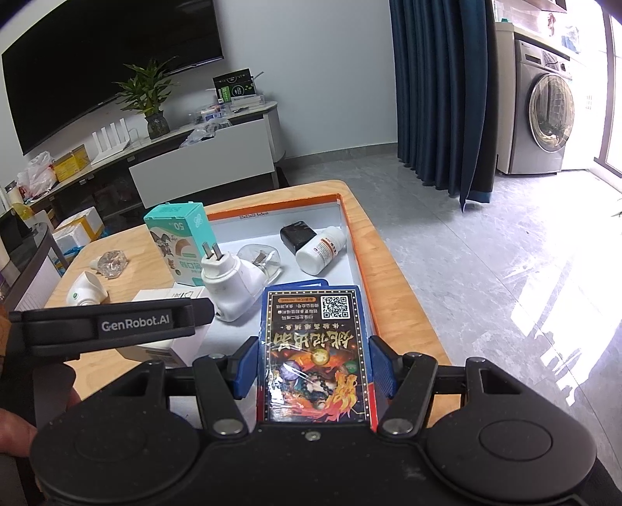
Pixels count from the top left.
(1) The surface at (72,213) from the surface at (289,50), distance? In cm, please. Answer in a sentence.
Solution: They're about 141.0 centimeters apart.
(2) The surface at (269,204) from the surface at (393,313), distance? In cm, please. Answer in a sentence.
Solution: They're about 21.5 centimeters apart.
(3) The surface at (418,92) from the surface at (347,151), distance? In cm, please. Answer in a sentence.
Solution: They're about 59.1 centimeters apart.
